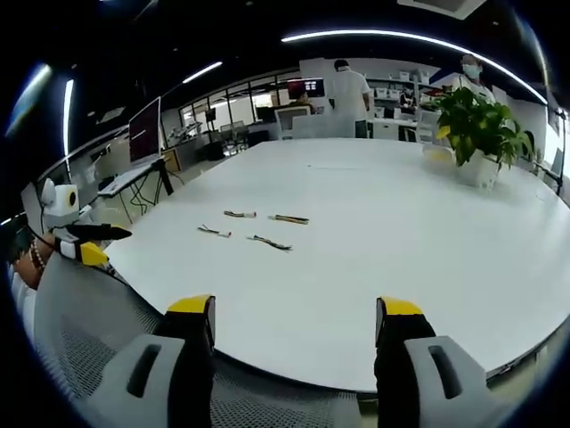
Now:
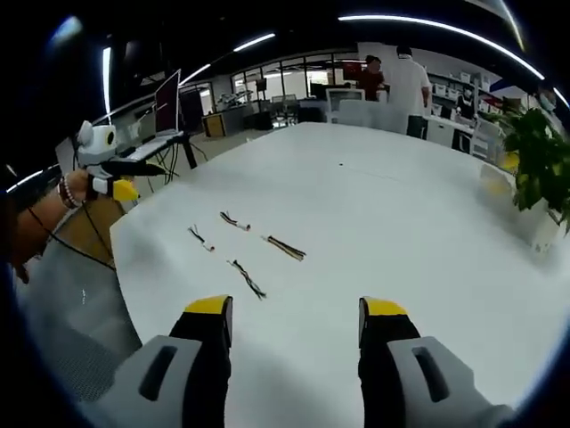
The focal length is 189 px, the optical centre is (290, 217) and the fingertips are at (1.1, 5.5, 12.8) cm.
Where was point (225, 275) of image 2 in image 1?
[248, 249]
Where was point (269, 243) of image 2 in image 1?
[277, 220]
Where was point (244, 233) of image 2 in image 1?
[252, 219]
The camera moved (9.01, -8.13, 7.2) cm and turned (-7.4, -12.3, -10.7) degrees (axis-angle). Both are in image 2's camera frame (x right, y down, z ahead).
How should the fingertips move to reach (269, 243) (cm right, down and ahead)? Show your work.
Match in image 1: (277, 220)
Lens distortion: small
Without the rotation = (277, 220) rotated by (7.4, 12.3, 10.7) degrees = (320, 197)
Parallax in x = 320 - 269 = 51 px
Pixels from centre = 320 - 290 = 30 px
Depth = (focal length * move right - pixels from centre * move ahead) / parallax = (189 * 9.01 - 30 * 7.2) / 51 = (1702.89 - 216) / 51 = 1486.89 / 51 = 29.2 cm
Right of the camera = (x - centre x) * depth / focal length = (269 - 290) * 29.2 / 189 = -3.2 cm
Down from the camera = (y - centre y) * depth / focal length = (243 - 217) * 29.2 / 189 = 4.0 cm
Offset = (right, down, depth) - fingertips = (-3.2, 4.0, 29.2) - (1.1, 5.5, 12.8) = (-4.3, -1.5, 16.4) cm
Is that point where the fingertips would close? no
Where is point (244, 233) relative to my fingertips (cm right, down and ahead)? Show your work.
Match in image 1: (252, 219)
Lens distortion: small
Without the rotation = (252, 219) rotated by (7.4, 12.3, 10.7) degrees = (295, 191)
Parallax in x = 295 - 244 = 51 px
Pixels from centre = 295 - 290 = 5 px
Depth = (focal length * move right - pixels from centre * move ahead) / parallax = (189 * 9.01 - 5 * 7.2) / 51 = (1702.89 - 36) / 51 = 1666.89 / 51 = 32.7 cm
Right of the camera: about -8.3 cm
Down from the camera: about 2.7 cm
Offset = (right, down, depth) - fingertips = (-8.3, 2.7, 32.7) - (1.1, 5.5, 12.8) = (-9.4, -2.8, 19.9) cm
Is that point where the fingertips would close? no
